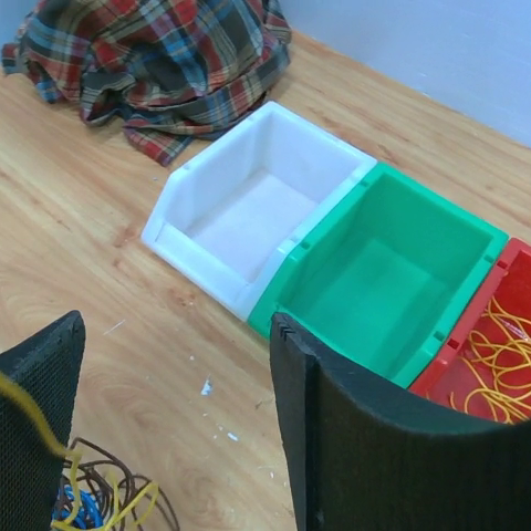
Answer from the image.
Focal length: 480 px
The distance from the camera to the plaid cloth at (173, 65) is 524 mm.
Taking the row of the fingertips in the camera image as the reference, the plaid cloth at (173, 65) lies above it.
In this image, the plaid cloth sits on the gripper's left.
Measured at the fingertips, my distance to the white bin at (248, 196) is 359 mm.
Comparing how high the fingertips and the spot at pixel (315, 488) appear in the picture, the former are higher.
